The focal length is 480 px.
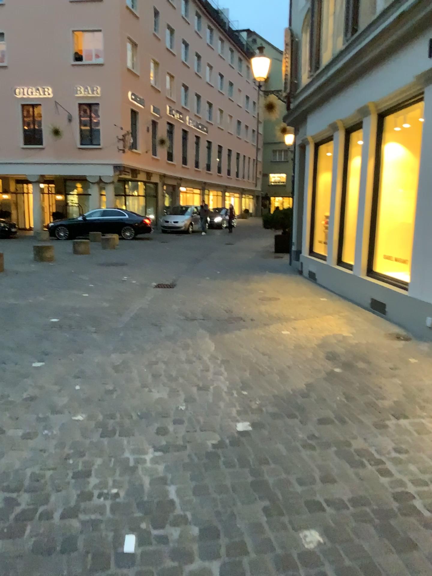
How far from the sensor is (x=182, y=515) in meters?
2.06

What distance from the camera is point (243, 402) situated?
325 cm

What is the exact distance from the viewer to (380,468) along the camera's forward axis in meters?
2.43

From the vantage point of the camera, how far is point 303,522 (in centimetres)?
201

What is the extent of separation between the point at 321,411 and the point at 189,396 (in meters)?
0.92

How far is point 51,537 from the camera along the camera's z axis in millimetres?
1906

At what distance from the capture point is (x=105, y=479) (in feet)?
7.65

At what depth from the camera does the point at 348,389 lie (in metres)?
3.48

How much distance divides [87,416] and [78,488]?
817mm

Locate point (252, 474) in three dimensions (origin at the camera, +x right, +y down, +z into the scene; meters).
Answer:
(0.18, 0.96, 2.37)

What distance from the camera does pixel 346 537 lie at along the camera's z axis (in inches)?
75.2

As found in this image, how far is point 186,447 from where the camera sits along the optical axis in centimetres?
264

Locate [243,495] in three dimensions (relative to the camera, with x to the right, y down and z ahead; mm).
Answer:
(130, 990, 2207)

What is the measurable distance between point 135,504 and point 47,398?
1462mm

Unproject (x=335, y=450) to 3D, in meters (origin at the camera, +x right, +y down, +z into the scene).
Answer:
(0.66, 0.92, 2.60)
